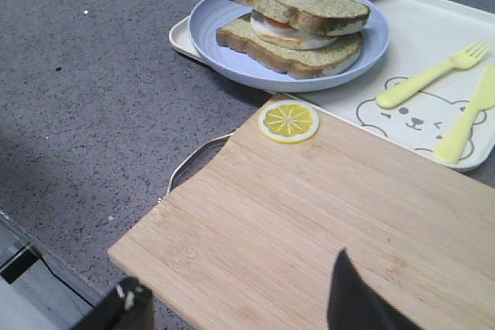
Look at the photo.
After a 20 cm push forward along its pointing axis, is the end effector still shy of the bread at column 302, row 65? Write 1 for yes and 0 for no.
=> 1
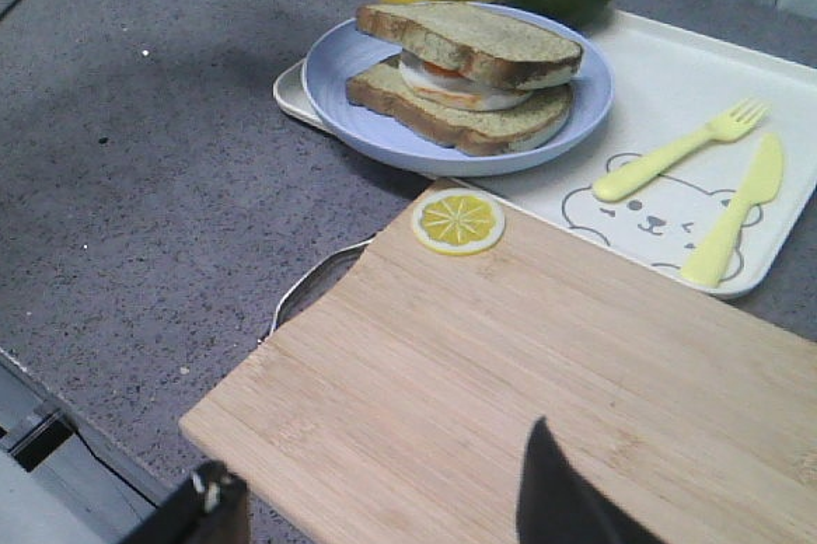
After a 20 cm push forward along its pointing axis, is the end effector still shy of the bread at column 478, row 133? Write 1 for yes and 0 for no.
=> 1
